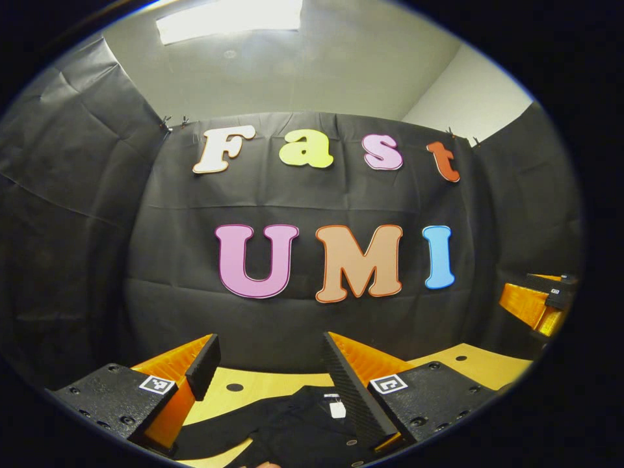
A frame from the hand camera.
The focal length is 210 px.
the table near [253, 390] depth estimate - 42.6 cm.
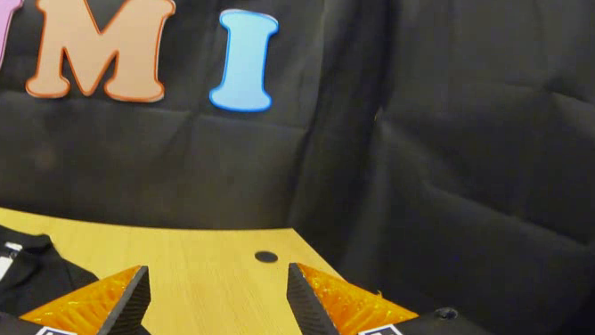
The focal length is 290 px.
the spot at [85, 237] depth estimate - 50.9 cm.
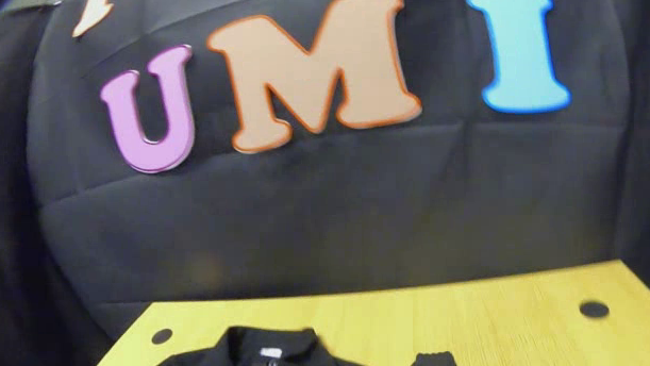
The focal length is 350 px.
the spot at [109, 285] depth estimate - 89.2 cm.
